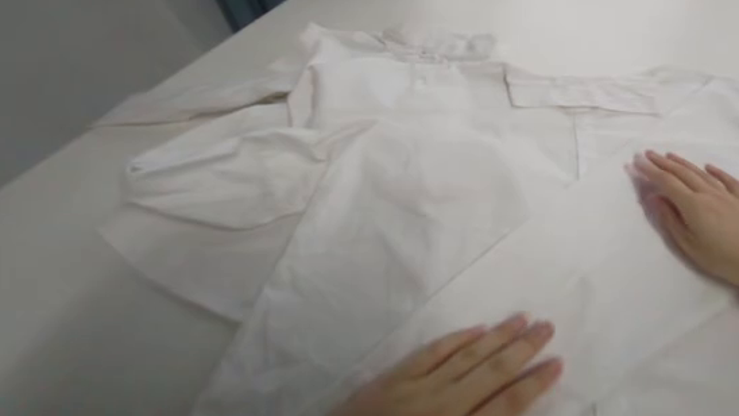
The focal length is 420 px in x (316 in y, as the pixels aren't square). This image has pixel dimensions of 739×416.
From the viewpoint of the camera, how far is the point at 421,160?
0.422 metres

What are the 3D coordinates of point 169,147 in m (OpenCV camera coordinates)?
(-0.176, -0.080, 0.454)

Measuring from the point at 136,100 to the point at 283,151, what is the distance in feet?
0.972

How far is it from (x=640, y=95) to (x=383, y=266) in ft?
1.240

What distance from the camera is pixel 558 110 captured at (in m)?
0.437

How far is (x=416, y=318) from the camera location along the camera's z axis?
1.142 ft

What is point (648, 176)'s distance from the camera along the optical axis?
1.121 feet

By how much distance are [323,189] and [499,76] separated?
10.97 inches

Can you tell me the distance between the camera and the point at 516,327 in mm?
318

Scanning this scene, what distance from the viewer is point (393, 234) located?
0.388 meters

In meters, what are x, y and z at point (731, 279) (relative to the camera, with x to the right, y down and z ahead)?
(0.254, 0.077, 0.279)

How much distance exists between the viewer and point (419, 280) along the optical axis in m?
0.362

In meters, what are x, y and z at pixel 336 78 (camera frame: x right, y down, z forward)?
(-0.043, -0.191, 0.481)

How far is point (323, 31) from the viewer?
2.001 ft

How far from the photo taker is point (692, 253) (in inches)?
11.79
